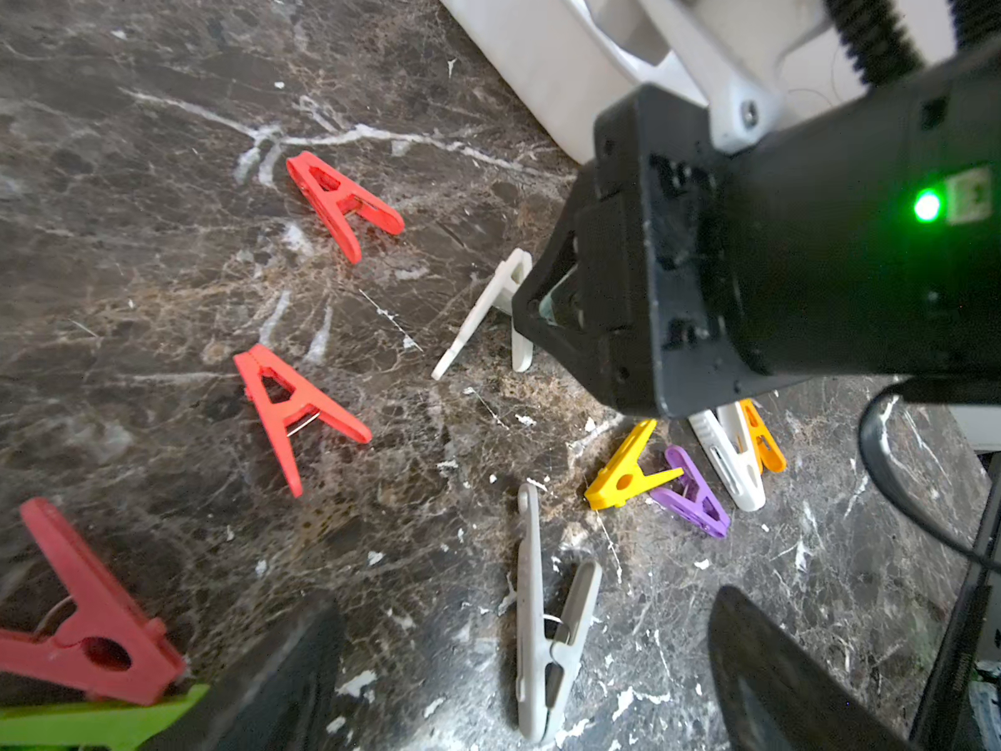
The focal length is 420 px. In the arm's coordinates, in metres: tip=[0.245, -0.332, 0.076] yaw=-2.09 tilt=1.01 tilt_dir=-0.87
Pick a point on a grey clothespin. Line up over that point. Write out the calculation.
Grey clothespin: pixel (532, 636)
Where the gripper would land: (432, 604)
Error right in the image ≈ 0.032 m
Error up in the image ≈ -0.010 m
Image right, in the arm's axes = (cos(yaw), sin(yaw)) = (cos(-2.09), sin(-2.09)) = (-0.496, -0.868)
Image up, in the arm's axes = (-sin(yaw), cos(yaw)) = (0.868, -0.496)
Move = error right × image right + error up × image up = 0.032 × (-0.496, -0.868) + (-0.010) × (0.868, -0.496) = (-0.025, -0.023) m
Goal = tip + move = (0.245, -0.332) + (-0.025, -0.023) = (0.220, -0.355) m
Distance to move = √((-0.025)² + (-0.023)²) = 0.034 m
Lined up already (within 0.02 m)? 0.034 ≥ 0.02, so no
